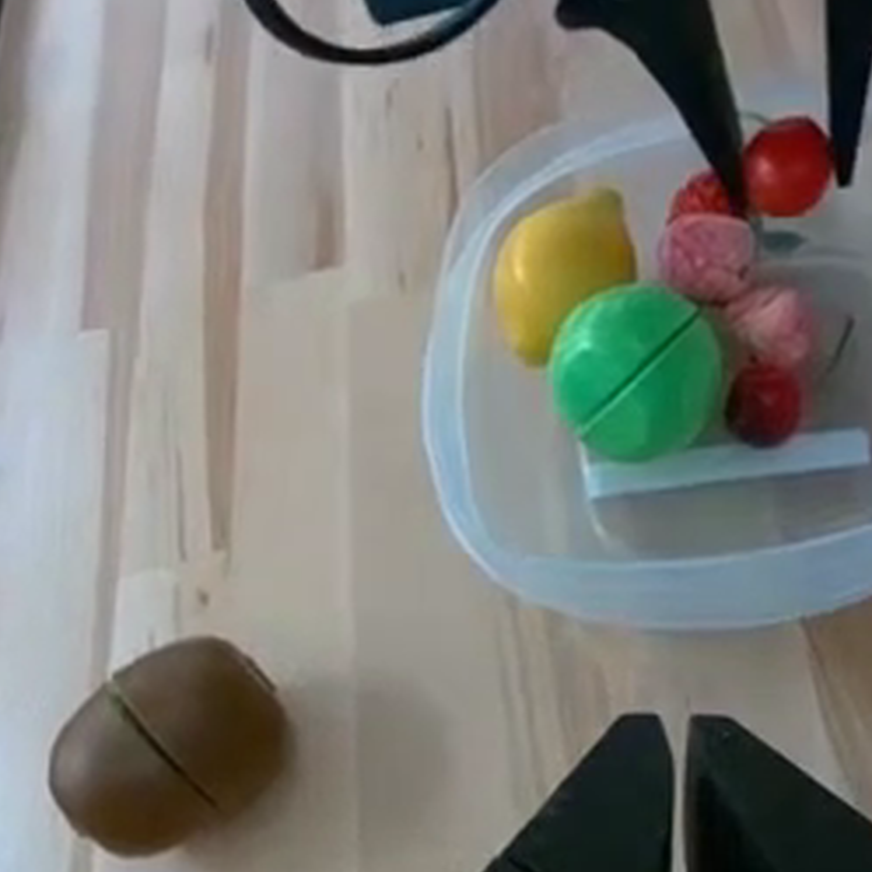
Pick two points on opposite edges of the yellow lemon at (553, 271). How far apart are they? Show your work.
Physical size ≈ 5.1 cm
Edge pixels: (501, 320), (622, 209)
Apparent size = √((622 - 501)² + (320 - 209)²) = 164 px
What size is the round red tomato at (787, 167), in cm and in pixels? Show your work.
Physical size ≈ 2.6 cm
Edge pixels: (787, 120), (787, 215)
Apparent size = 215 - 120 = 95 px
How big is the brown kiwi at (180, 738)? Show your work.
Physical size ≈ 6.4 cm
Edge pixels: (58, 804), (274, 689)
Apparent size = √((274 - 58)² + (804 - 689)²) = 245 px
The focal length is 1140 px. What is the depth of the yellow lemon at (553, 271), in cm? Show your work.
Distance from the camera = focal length · physical size / apparent size = 1140 · 5.1 / 164 = 35.5 cm
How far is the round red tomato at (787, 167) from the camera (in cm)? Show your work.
Distance from the camera = focal length · physical size / apparent size = 1140 · 2.6 / 95 = 31.2 cm
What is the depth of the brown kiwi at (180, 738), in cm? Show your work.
Distance from the camera = focal length · physical size / apparent size = 1140 · 6.4 / 245 = 29.8 cm
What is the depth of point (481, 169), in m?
0.412
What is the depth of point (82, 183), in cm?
47.3
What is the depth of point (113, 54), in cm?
50.7
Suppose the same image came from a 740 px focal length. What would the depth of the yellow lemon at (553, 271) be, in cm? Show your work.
Distance from the camera = focal length · physical size / apparent size = 740 · 5.1 / 164 = 23.0 cm
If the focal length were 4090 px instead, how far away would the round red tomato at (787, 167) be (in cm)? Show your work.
Distance from the camera = focal length · physical size / apparent size = 4090 · 2.6 / 95 = 111.9 cm
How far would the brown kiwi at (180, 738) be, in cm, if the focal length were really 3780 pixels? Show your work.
Distance from the camera = focal length · physical size / apparent size = 3780 · 6.4 / 245 = 98.7 cm
